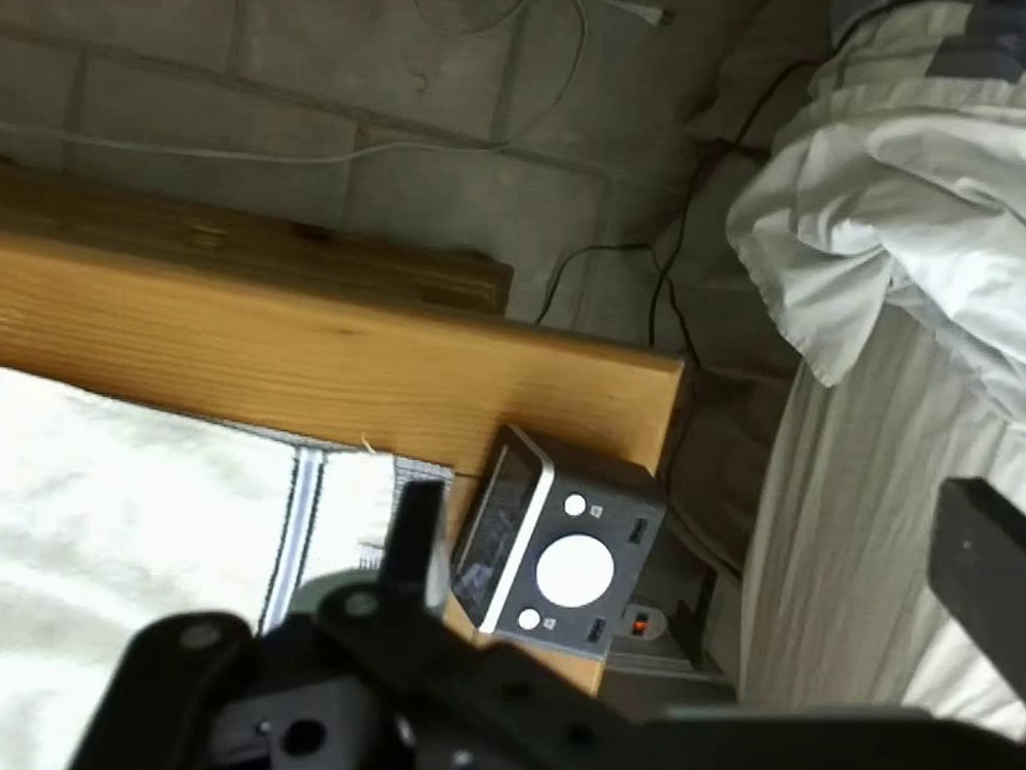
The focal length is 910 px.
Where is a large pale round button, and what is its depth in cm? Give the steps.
Pixel: (575, 566)
Opposite edges: (546, 598), (601, 544)
Apparent size = √((601 - 546)² + (598 - 544)²) = 77 px
Physical size ≈ 3.9 cm
Distance = focal length · physical size / apparent size = 910 · 3.9 / 77 = 46.1 cm
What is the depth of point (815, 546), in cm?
79.6
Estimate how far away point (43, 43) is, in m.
1.00
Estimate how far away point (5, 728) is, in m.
0.49
